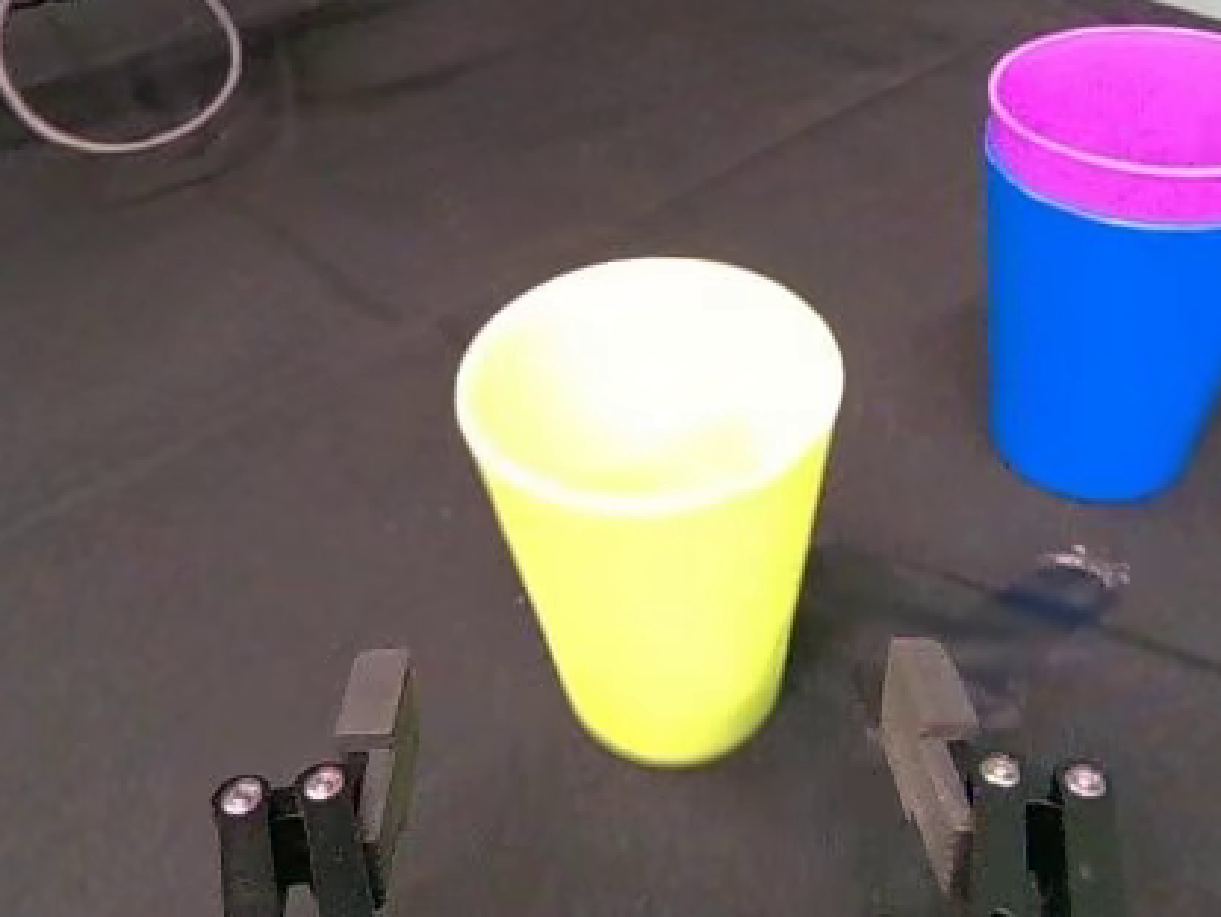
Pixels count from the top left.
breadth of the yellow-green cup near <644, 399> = 6 cm
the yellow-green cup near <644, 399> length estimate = 9 cm
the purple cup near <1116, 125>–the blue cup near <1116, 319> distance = 6 cm
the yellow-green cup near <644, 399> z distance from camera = 22 cm
